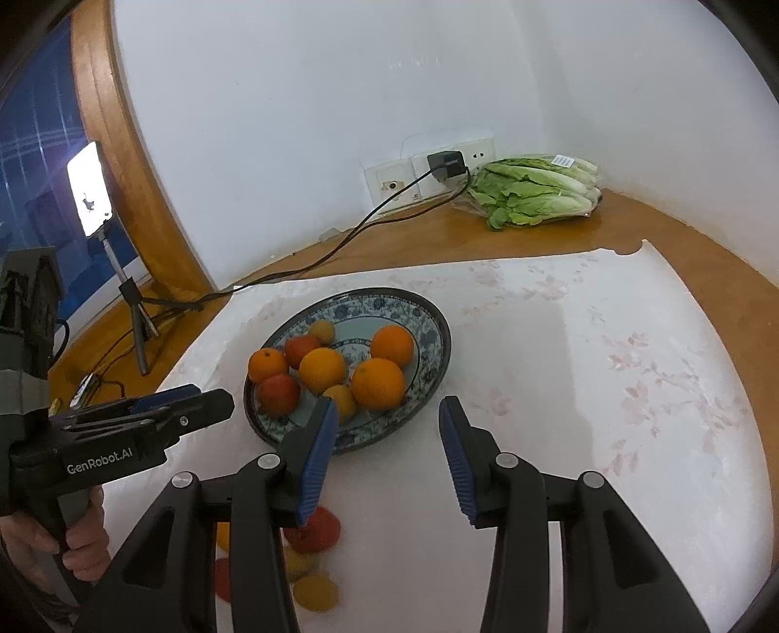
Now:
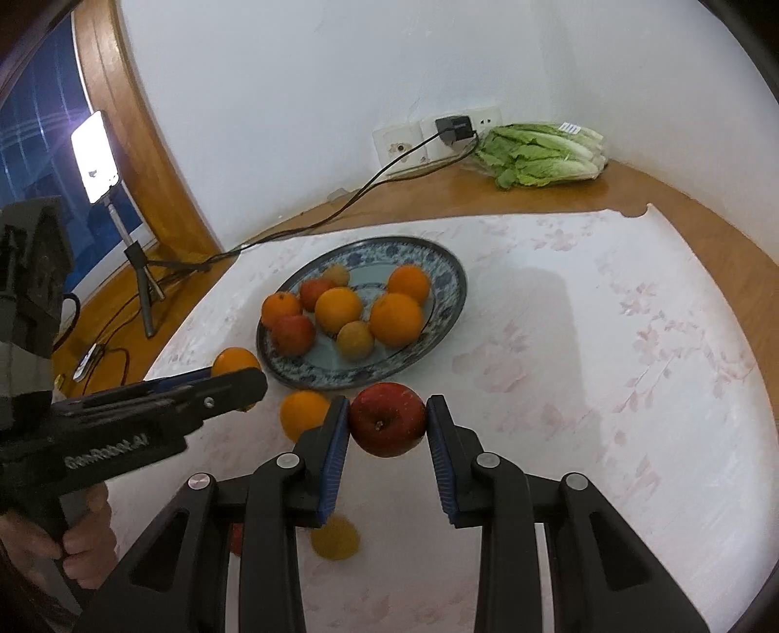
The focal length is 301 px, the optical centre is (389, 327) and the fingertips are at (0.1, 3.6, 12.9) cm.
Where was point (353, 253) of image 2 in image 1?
[340, 305]
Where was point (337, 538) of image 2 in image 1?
[317, 592]
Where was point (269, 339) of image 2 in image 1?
[256, 395]
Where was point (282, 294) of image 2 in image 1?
[268, 351]
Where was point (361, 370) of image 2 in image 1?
[344, 434]
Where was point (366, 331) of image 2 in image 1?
[349, 395]
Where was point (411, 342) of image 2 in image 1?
[393, 408]
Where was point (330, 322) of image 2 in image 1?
[314, 384]
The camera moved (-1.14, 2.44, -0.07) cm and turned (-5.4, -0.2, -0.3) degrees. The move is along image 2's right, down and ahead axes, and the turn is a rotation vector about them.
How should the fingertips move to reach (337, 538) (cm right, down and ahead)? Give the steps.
In image 1: (317, 592)
Lens distortion: too large to triangulate
Depth by eye ≈ 11.3 cm
Right of the camera ≈ -2.4 cm
Down from the camera ≈ 9.8 cm
Offset = (right, down, depth) - fingertips = (-2.4, 9.8, 11.3) - (0.1, 3.6, 12.9) = (-2.5, 6.2, -1.6) cm
Between the fingers? no
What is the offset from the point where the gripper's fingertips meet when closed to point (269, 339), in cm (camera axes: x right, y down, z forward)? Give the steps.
In image 1: (256, 395)
Lens distortion: too large to triangulate
Depth by eye ≈ 23.4 cm
Right of the camera ≈ -9.8 cm
Down from the camera ≈ 0.9 cm
Offset = (right, down, depth) - fingertips = (-9.8, 0.9, 23.4) - (0.1, 3.6, 12.9) = (-9.9, -2.7, 10.5) cm
Between the fingers? no
